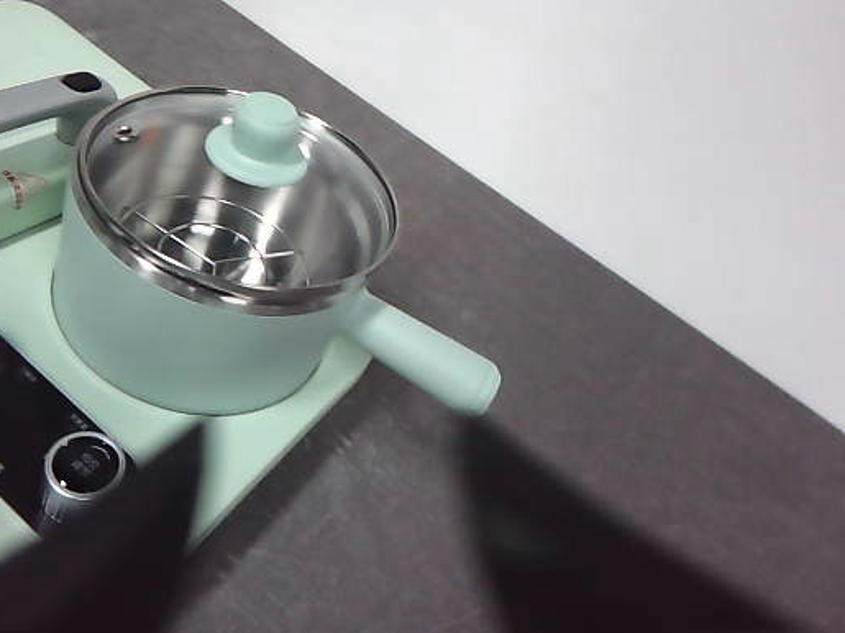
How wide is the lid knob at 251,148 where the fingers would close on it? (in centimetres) Probably around 4.5 cm.
